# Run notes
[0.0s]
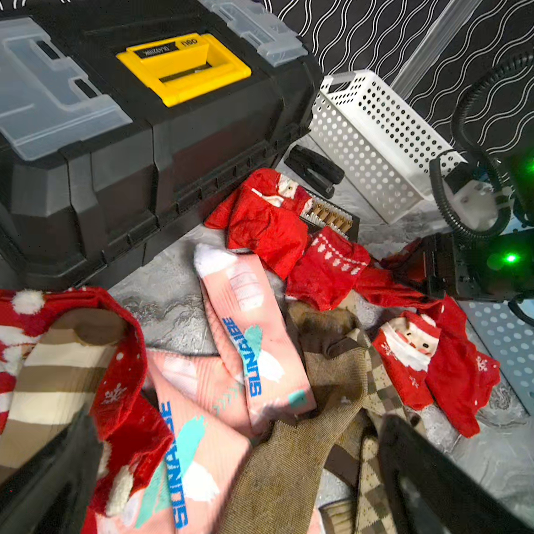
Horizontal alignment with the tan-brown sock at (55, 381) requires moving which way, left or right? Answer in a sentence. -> In this image, the tan-brown sock at (55, 381) sits on the gripper's left.
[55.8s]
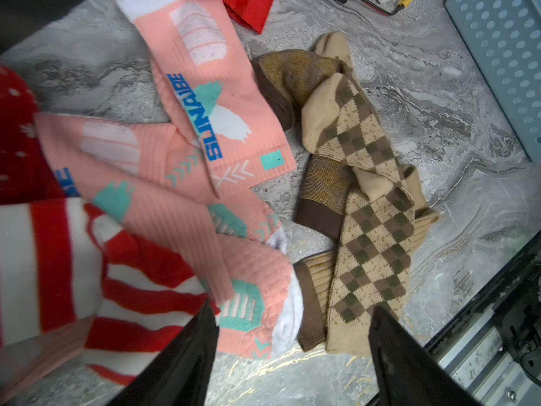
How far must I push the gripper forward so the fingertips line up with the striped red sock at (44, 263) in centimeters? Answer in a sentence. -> The forward distance from the fingertips along the approach axis to the striped red sock at (44, 263) is 3.8 centimetres.
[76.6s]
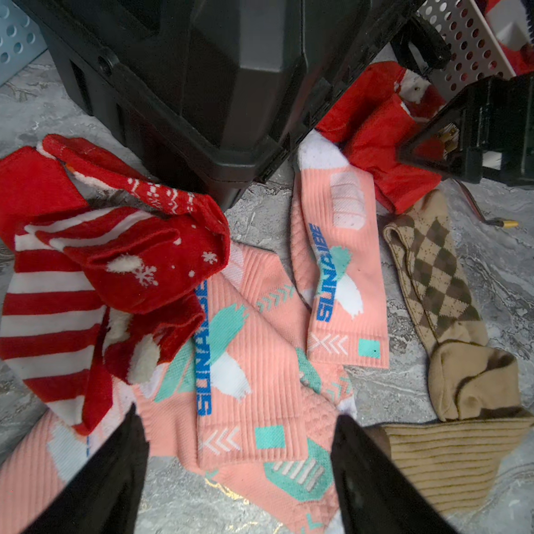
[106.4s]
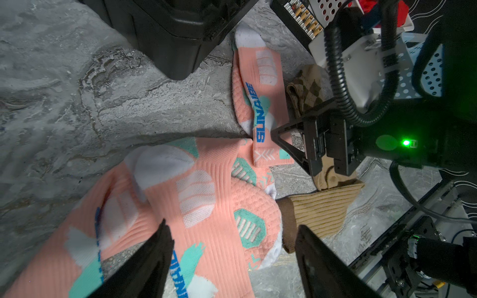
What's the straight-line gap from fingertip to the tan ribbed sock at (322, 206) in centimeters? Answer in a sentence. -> The tan ribbed sock at (322, 206) sits 23.4 centimetres from the gripper's fingertips.
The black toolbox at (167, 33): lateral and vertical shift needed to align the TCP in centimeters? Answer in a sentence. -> To line the gripper up with the black toolbox at (167, 33), it should move 5.7 centimetres left and 10.0 centimetres up.
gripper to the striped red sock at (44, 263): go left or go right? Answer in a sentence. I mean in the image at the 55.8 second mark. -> Aligning the TCP with the striped red sock at (44, 263) requires a shift to the left.
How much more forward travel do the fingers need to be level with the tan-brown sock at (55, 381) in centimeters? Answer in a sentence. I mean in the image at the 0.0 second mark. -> The axial distance from the jaws to the tan-brown sock at (55, 381) is 13.0 centimetres.
